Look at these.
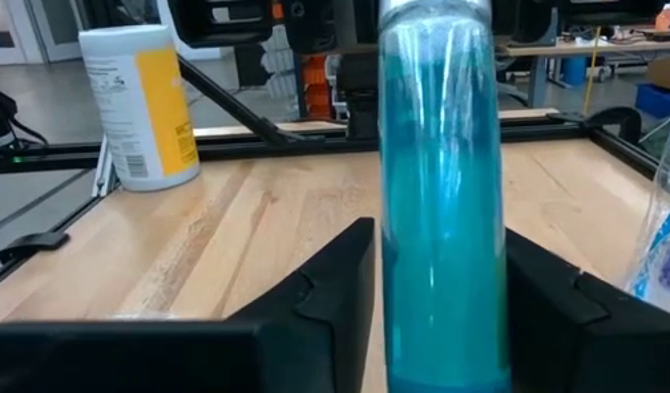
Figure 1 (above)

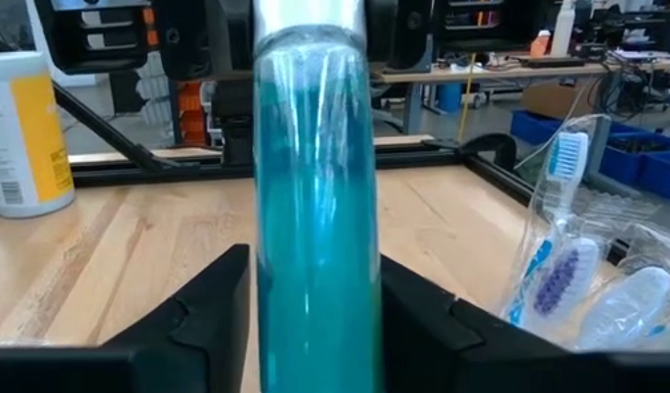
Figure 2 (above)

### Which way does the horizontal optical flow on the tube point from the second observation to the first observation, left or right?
right

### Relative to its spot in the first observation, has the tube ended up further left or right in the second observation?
left

